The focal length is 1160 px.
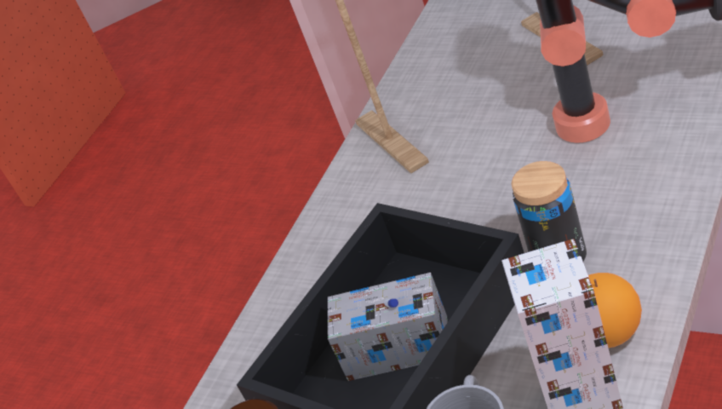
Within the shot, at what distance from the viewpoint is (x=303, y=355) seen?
1350 millimetres

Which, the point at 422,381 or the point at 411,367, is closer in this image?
the point at 422,381

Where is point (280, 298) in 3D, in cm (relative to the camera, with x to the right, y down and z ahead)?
(-10.2, 12.0, 147.6)

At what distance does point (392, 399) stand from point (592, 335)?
0.935 feet

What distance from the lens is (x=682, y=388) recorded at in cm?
219.1

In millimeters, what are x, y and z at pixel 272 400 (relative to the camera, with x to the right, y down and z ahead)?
(-96, 211, 1256)

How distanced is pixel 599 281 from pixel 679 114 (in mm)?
373

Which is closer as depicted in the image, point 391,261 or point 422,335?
point 422,335

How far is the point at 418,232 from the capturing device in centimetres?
141.0

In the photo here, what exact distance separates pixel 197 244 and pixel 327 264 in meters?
1.501

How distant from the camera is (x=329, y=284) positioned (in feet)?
4.485

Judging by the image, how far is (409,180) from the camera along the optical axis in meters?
1.572

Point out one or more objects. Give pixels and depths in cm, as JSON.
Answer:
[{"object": "box", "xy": [563, 328], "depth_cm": 108.7}, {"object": "jar", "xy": [546, 206], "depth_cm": 128.6}]

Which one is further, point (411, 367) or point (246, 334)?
point (246, 334)

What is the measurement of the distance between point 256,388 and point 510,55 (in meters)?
0.698

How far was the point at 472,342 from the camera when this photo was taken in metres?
1.280

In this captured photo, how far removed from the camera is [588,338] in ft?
3.606

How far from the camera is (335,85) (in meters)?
2.964
